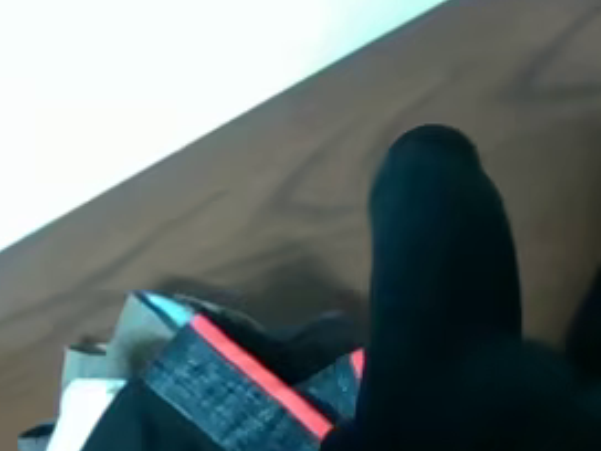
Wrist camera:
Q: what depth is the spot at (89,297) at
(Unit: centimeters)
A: 63.3
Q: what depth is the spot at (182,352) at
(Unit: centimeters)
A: 37.1
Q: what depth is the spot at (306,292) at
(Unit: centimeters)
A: 52.1
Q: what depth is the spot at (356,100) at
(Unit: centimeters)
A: 55.8
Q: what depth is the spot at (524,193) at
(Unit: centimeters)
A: 46.3
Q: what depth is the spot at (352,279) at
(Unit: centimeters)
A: 50.6
